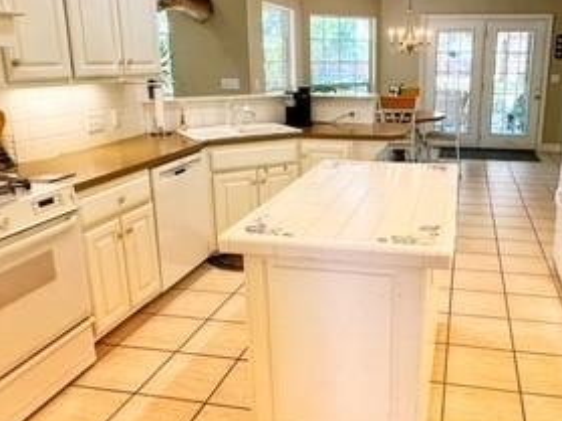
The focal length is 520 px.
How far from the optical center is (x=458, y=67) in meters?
7.80

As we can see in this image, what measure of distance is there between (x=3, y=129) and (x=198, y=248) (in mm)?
1359

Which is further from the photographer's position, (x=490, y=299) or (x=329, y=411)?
(x=490, y=299)

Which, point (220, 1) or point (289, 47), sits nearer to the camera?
point (220, 1)

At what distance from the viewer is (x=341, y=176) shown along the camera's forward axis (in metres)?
2.47

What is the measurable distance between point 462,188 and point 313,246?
445 cm

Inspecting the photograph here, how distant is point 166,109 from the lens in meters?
4.01

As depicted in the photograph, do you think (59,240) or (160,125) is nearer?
(59,240)

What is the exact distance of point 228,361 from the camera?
2703 millimetres

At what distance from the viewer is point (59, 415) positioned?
2420mm

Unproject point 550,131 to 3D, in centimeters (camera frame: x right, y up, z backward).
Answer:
(415, 121, -738)

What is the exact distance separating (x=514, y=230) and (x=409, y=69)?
14.8ft

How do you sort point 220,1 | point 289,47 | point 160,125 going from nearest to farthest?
1. point 160,125
2. point 220,1
3. point 289,47

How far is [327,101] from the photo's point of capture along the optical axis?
15.5 ft

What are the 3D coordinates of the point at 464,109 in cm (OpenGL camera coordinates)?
(292, 160, -783)

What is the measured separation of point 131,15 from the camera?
3.26 m

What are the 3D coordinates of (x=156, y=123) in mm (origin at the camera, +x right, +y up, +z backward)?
(-858, 643, -3998)

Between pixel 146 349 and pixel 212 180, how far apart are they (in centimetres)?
128

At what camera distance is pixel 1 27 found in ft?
7.24

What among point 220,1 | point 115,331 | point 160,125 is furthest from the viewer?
point 220,1

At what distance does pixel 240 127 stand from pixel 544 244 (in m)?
2.61

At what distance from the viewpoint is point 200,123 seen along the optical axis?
4301mm

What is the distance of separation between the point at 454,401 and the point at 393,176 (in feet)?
3.39
